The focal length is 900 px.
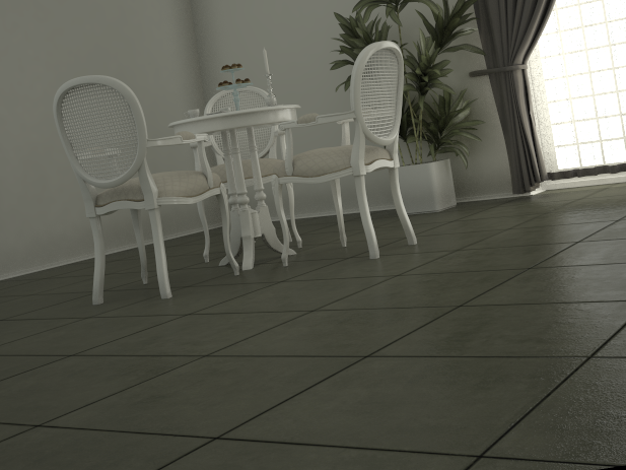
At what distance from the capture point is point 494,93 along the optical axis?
253 inches

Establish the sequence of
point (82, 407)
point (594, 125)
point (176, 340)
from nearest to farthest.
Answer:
point (82, 407) → point (176, 340) → point (594, 125)

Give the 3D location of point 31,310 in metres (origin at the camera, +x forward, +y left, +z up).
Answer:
(4.54, 1.38, -0.36)

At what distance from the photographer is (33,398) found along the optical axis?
262 cm

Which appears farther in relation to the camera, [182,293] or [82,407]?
[182,293]

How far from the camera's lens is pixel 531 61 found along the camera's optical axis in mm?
6340

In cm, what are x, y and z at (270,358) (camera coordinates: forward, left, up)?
(264, 12, -35)

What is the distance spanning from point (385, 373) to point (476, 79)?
15.6 feet

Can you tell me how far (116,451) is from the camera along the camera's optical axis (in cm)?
200

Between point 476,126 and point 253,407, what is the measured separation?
491cm

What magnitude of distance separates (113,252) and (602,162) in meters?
3.80

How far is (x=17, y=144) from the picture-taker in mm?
6557

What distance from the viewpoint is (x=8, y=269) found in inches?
254

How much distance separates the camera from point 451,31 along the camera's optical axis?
6.26m

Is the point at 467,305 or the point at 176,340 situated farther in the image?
the point at 176,340

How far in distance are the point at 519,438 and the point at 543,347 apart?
24.8 inches

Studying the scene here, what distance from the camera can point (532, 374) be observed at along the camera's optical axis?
6.76 ft

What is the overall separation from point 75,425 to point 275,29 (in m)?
5.82

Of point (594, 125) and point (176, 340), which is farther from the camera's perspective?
point (594, 125)

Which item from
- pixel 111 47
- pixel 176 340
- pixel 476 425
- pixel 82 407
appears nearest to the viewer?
pixel 476 425

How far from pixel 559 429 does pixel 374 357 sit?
0.82 meters

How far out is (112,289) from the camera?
4.84 metres

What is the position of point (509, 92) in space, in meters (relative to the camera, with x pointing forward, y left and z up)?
(6.23, -1.39, 1.00)
